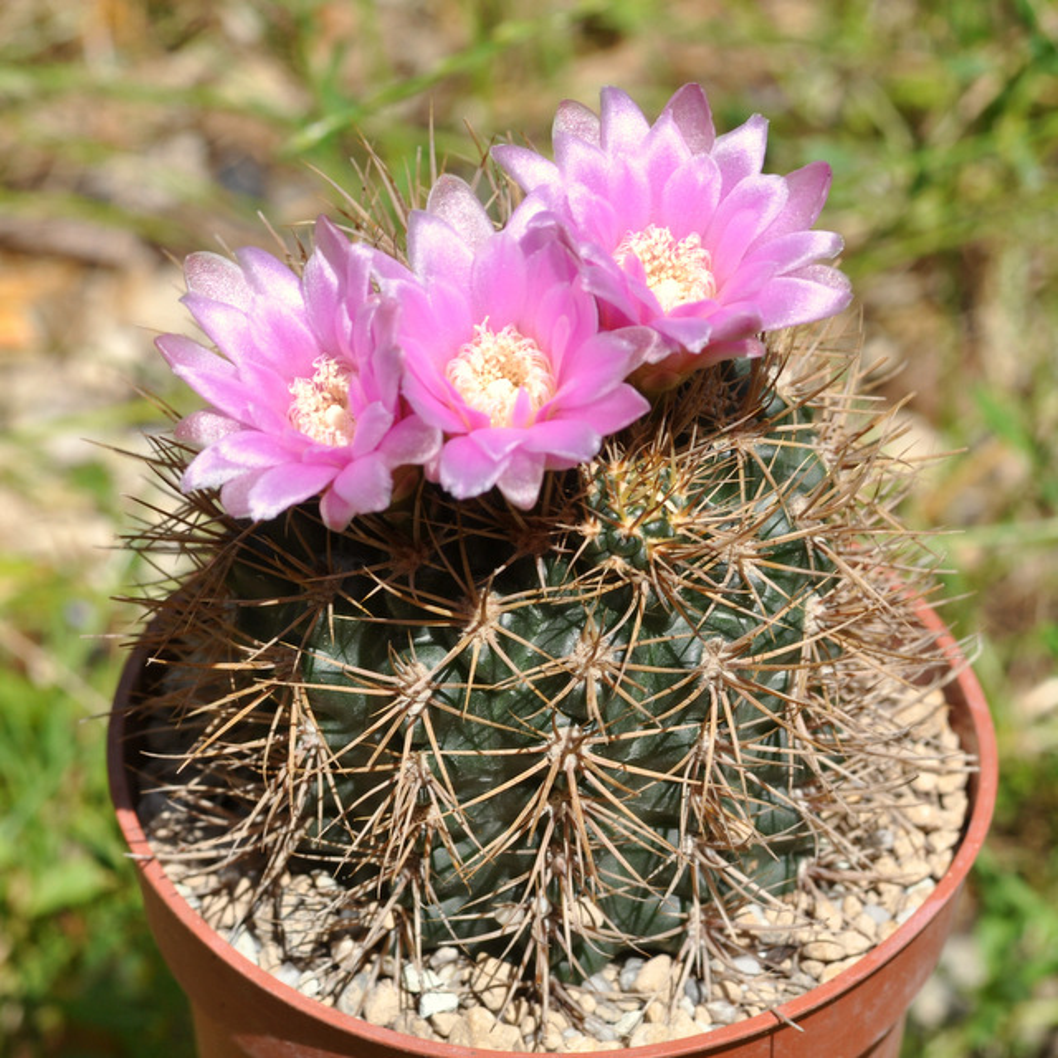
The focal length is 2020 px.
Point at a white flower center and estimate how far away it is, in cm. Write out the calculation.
Pixel: (501, 372)
Edges: (448, 361), (554, 386)
Span in pixels = √((554 − 448)² + (386 − 361)²) = 109 px
Actual span ≈ 1.2 cm
Depth = focal length × actual span ÷ span in pixels = 2020 × 1.2 ÷ 109 = 22.2 cm
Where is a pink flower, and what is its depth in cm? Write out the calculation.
Pixel: (685, 227)
Edges: (496, 147), (834, 313)
Span in pixels = √((834 − 496)² + (313 − 147)²) = 377 px
Actual span ≈ 4.1 cm
Depth = focal length × actual span ÷ span in pixels = 2020 × 4.1 ÷ 377 = 22.0 cm
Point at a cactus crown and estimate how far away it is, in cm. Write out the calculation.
Pixel: (533, 615)
Edges: (136, 543), (923, 681)
Span in pixels = √((923 − 136)² + (681 − 543)²) = 799 px
Actual span ≈ 9.1 cm
Depth = focal length × actual span ÷ span in pixels = 2020 × 9.1 ÷ 799 = 23.0 cm
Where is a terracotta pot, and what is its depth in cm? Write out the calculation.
Pixel: (784, 1030)
Edges: (169, 964), (949, 924)
Span in pixels = √((949 − 169)² + (964 − 924)²) = 781 px
Actual span ≈ 9.4 cm
Depth = focal length × actual span ÷ span in pixels = 2020 × 9.4 ÷ 781 = 24.3 cm
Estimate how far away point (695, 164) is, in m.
0.221
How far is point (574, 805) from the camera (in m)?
0.223
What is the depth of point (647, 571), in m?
0.221
